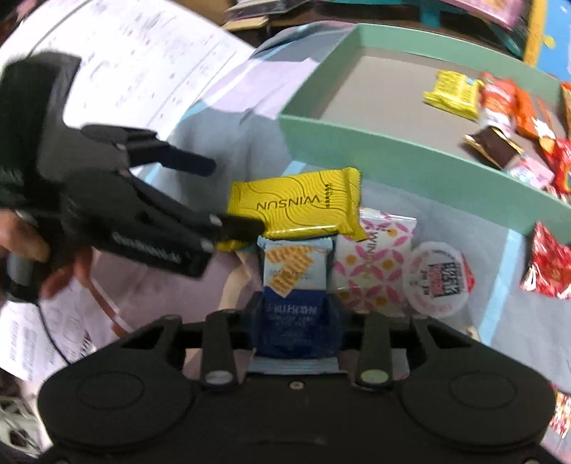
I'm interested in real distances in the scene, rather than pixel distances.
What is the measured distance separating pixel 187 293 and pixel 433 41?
417mm

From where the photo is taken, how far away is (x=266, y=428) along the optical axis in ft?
0.134

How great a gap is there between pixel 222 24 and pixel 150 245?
68.2 centimetres

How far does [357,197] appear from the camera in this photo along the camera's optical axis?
20.3 centimetres

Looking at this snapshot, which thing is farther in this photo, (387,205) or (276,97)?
(276,97)

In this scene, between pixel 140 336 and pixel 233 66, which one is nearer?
pixel 140 336

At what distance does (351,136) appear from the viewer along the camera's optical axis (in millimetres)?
191

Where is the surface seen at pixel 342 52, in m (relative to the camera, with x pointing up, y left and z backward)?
(0.222, -0.057, -0.261)

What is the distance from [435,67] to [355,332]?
37.3cm

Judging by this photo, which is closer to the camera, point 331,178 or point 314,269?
point 314,269

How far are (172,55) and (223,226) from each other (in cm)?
44.2

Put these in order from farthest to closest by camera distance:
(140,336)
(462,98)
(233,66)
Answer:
1. (233,66)
2. (462,98)
3. (140,336)

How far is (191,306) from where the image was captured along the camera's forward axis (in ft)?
0.681

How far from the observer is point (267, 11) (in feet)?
1.379

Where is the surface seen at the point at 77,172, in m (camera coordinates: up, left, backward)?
(0.032, 0.111, -0.098)

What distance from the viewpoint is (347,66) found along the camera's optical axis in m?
0.288

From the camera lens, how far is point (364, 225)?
19.4 centimetres

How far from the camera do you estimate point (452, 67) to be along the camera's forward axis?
264 mm

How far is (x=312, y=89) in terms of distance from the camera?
23.4cm

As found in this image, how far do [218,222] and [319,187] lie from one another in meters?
0.093

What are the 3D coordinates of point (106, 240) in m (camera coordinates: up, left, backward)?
(-0.002, 0.082, -0.093)

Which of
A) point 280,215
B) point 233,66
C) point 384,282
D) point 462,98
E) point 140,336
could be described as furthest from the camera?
point 233,66

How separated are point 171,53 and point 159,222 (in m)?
0.454
